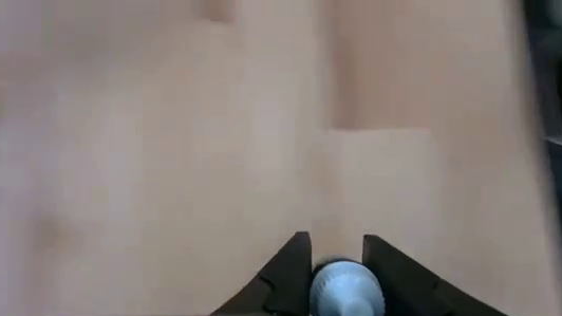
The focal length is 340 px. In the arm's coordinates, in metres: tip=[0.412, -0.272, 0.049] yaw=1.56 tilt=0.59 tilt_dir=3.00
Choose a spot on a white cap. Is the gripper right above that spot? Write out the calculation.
White cap: at (345, 294)
Going straight down, the gripper lands at: (332, 258)
Gap right in the picture ≈ -0.006 m (as if seen from straight overhead; perspective puts the point's pixel right of the landing spot)
Gap up in the picture ≈ -0.011 m
Picture right, in the arm's axes = (cos(yaw), sin(yaw)) = (cos(1.56), sin(1.56)) = (0.011, 1.000)
Picture up, in the arm's axes = (-sin(yaw), cos(yaw)) = (-1.000, 0.011)
Move = gap right * picture right + gap up * picture up = -0.006 * (0.011, 1.000) + (-0.011) * (-1.000, 0.011) = (0.011, -0.006) m
Goal = tip + move = (0.412, -0.272) + (0.011, -0.006) = (0.423, -0.278) m
Length of the move = sqrt(0.011^2 + (-0.006)^2) = 0.013 m
Lined up (within 0.02 m)? 0.013 < 0.02, so yes
